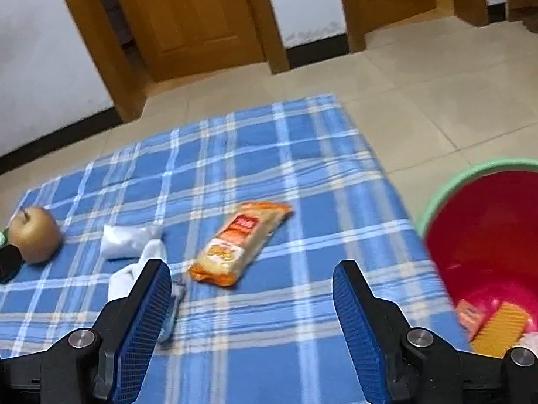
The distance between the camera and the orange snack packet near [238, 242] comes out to 307 mm.
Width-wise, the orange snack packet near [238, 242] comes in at 38 mm.
